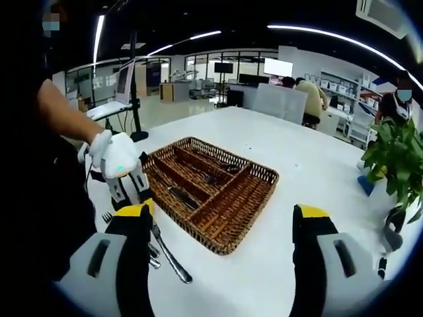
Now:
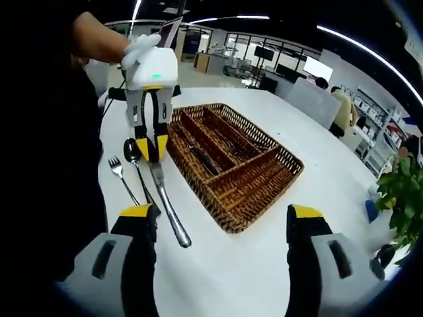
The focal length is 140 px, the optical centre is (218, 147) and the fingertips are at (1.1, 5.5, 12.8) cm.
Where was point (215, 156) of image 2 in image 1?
[192, 191]
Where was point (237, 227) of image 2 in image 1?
[225, 250]
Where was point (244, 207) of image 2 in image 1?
[230, 229]
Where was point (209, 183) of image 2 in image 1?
[191, 219]
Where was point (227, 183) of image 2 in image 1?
[209, 213]
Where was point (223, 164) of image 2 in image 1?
[201, 196]
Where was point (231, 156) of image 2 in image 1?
[206, 187]
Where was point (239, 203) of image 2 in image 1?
[224, 227]
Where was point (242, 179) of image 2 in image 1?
[222, 205]
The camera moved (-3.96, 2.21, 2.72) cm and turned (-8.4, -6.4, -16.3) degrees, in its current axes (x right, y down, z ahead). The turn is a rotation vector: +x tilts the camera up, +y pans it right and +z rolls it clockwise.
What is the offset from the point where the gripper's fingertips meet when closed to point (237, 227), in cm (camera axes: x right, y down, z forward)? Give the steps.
Match in image 1: (225, 250)
Lens distortion: too large to triangulate
Depth by eye ≈ 18.4 cm
Right of the camera ≈ 2.9 cm
Down from the camera ≈ 12.0 cm
Offset = (right, down, depth) − fingertips = (2.9, 12.0, 18.4) − (1.1, 5.5, 12.8) = (1.8, 6.5, 5.6) cm
Is that point where the fingertips would close? no
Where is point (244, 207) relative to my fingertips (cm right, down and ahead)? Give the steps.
Match in image 1: (230, 229)
Lens distortion: too large to triangulate
Depth by eye ≈ 24.8 cm
Right of the camera ≈ 5.1 cm
Down from the camera ≈ 11.4 cm
Offset = (right, down, depth) − fingertips = (5.1, 11.4, 24.8) − (1.1, 5.5, 12.8) = (4.0, 5.9, 12.0) cm
Is that point where the fingertips would close? no
